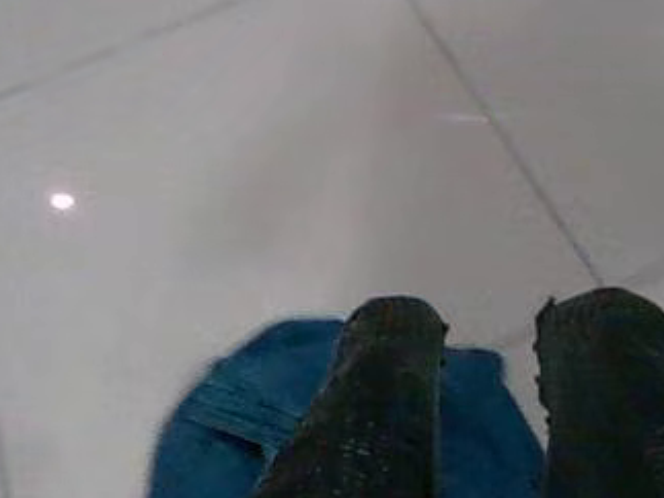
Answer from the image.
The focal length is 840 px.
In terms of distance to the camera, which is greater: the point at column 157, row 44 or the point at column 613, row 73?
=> the point at column 157, row 44
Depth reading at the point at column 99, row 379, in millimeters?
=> 863 mm
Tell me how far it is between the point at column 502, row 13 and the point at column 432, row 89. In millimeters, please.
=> 139 mm
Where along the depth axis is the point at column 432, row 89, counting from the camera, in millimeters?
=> 958 mm
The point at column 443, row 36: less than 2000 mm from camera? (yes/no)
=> yes
